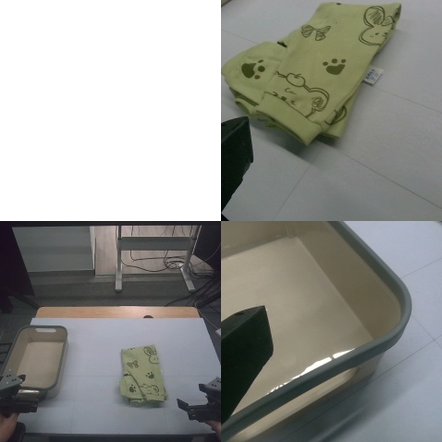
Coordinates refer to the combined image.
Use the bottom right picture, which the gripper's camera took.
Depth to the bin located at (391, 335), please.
117 mm
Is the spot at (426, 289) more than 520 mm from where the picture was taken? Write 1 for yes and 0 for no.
0
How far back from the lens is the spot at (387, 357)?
203 mm
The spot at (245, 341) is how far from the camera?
76 mm
